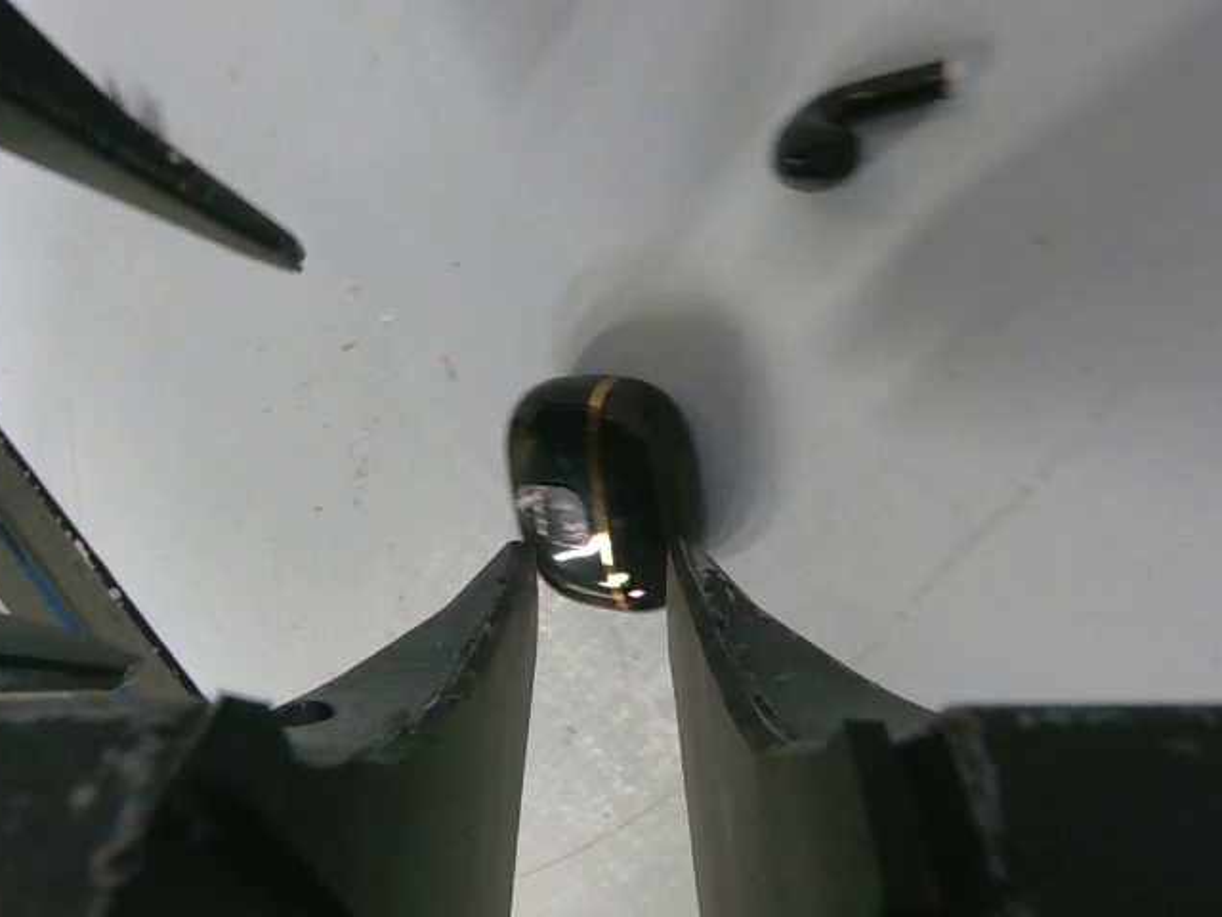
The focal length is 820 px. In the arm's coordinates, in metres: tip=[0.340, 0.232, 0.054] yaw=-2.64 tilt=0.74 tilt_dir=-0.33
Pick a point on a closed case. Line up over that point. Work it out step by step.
Closed case: at (606, 459)
Going straight down, the gripper lands at: (661, 511)
Gap right in the picture ≈ -0.011 m
Gap up in the picture ≈ 0.012 m
Picture right, in the arm's axes = (cos(yaw), sin(yaw)) = (cos(-2.64), sin(-2.64)) = (-0.877, -0.481)
Picture up, in the arm's axes = (-sin(yaw), cos(yaw)) = (0.481, -0.877)
Move = gap right × picture right + gap up × picture up = -0.011 × (-0.877, -0.481) + 0.012 × (0.481, -0.877) = (0.015, -0.005) m
New position = tip + move = (0.340, 0.232) + (0.015, -0.005) = (0.355, 0.227) m
Length of the move = √(0.015² + (-0.005)²) = 0.016 m
Lined up before moving (within 0.02 m)? 0.016 < 0.02, so yes
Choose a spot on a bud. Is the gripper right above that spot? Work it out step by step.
Bud: at (829, 138)
Going straight down, the gripper lands at: (661, 511)
Gap right in the picture ≈ 0.026 m
Gap up in the picture ≈ 0.071 m
Picture right, in the arm's axes = (cos(yaw), sin(yaw)) = (cos(-2.64), sin(-2.64)) = (-0.877, -0.481)
Picture up, in the arm's axes = (-sin(yaw), cos(yaw)) = (0.481, -0.877)
Move = gap right × picture right + gap up × picture up = 0.026 × (-0.877, -0.481) + 0.071 × (0.481, -0.877) = (0.011, -0.075) m
New position = tip + move = (0.340, 0.232) + (0.011, -0.075) = (0.351, 0.157) m
Length of the move = √(0.011² + (-0.075)²) = 0.076 m
Lined up (within 0.02 m)? 0.076 ≥ 0.02, so no
